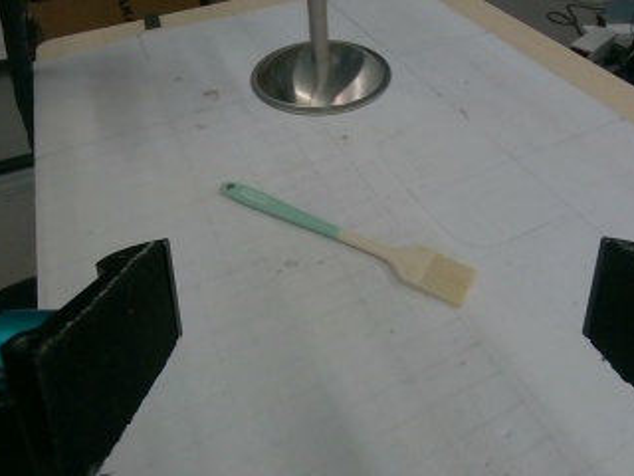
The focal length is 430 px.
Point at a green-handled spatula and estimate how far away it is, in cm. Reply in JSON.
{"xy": [426, 270], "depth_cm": 28.4}
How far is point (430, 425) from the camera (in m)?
0.23
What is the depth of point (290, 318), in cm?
27.1
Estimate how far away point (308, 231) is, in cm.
31.6
